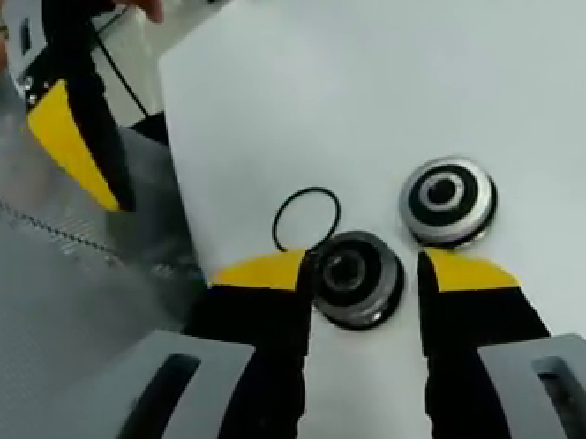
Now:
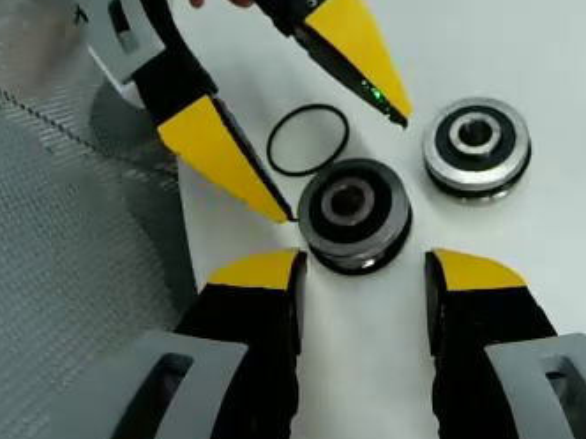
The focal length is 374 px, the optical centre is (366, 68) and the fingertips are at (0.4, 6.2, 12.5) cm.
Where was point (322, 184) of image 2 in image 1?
[321, 258]
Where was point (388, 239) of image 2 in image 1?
[383, 295]
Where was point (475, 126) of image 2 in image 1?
[441, 185]
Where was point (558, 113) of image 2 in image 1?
[521, 146]
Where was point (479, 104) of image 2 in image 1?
[442, 164]
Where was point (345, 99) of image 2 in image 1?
[332, 179]
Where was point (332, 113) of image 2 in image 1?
[324, 194]
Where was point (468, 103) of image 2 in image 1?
[433, 164]
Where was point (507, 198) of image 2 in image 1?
[484, 239]
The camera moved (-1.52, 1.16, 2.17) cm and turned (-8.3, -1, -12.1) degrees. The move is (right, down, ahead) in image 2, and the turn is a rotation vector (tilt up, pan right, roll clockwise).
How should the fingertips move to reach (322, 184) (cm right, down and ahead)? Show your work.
Match in image 1: (321, 258)
Lens distortion: too large to triangulate
Depth by eye ≈ 13.6 cm
Right of the camera ≈ -1.7 cm
Down from the camera ≈ 4.4 cm
From the fingertips = (right, down, depth) - fingertips = (-1.7, 4.4, 13.6) - (0.4, 6.2, 12.5) = (-2.1, -1.8, 1.1) cm
Between the fingers? maybe
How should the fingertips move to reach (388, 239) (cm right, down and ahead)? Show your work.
Match in image 1: (383, 295)
Lens distortion: too large to triangulate
Depth by eye ≈ 11.6 cm
Right of the camera ≈ 0.7 cm
Down from the camera ≈ 5.7 cm
From the fingertips = (right, down, depth) - fingertips = (0.7, 5.7, 11.6) - (0.4, 6.2, 12.5) = (0.3, -0.5, -0.9) cm
Between the fingers? yes
